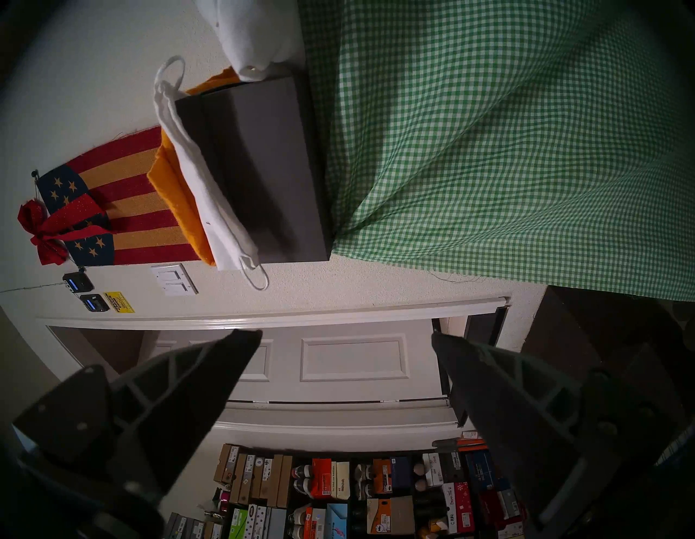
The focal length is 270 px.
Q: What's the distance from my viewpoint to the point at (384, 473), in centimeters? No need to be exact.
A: 138 centimeters
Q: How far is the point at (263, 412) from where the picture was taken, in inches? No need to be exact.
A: 57 inches
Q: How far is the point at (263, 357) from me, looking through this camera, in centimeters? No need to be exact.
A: 156 centimeters
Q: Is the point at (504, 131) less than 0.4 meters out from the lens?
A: Yes
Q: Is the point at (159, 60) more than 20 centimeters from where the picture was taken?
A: Yes
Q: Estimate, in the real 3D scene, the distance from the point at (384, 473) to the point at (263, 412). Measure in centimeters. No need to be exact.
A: 78 centimeters
